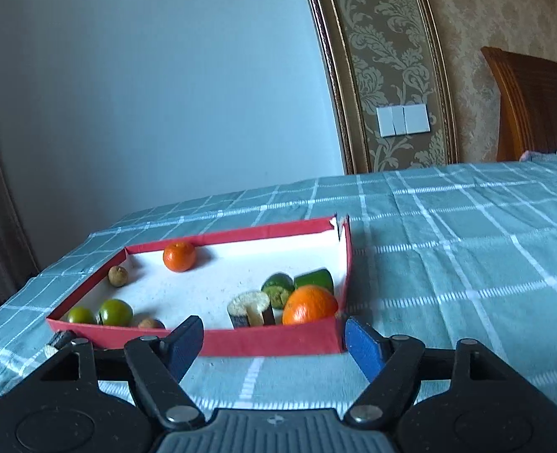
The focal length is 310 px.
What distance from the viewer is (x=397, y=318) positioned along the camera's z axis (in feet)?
0.751

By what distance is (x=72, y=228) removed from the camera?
980 millimetres

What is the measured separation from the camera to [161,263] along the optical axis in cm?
42.0

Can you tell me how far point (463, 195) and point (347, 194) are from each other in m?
0.212

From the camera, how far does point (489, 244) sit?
0.297 meters

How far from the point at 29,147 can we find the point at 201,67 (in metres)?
0.710

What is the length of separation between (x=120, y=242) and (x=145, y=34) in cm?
69.6

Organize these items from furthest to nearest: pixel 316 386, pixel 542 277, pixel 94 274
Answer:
pixel 94 274, pixel 542 277, pixel 316 386

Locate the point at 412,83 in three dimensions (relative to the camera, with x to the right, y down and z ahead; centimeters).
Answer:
(41.3, -44.7, 83.6)

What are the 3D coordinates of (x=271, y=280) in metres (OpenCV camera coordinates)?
(-0.006, 0.048, 0.274)

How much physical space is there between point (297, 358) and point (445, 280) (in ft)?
0.510

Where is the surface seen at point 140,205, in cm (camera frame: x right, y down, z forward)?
(-46.1, -7.6, 98.0)

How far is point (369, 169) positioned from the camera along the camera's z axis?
0.905 metres

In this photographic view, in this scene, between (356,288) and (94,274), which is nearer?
(356,288)

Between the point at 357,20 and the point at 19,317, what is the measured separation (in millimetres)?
1075

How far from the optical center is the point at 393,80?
0.831m

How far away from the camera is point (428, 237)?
345 millimetres

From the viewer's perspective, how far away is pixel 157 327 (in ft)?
0.830

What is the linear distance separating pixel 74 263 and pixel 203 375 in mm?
484

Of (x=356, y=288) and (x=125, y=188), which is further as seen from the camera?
(x=125, y=188)

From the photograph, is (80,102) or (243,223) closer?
(243,223)

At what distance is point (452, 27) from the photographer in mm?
820

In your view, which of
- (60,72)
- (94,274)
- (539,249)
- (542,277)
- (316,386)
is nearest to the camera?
(316,386)
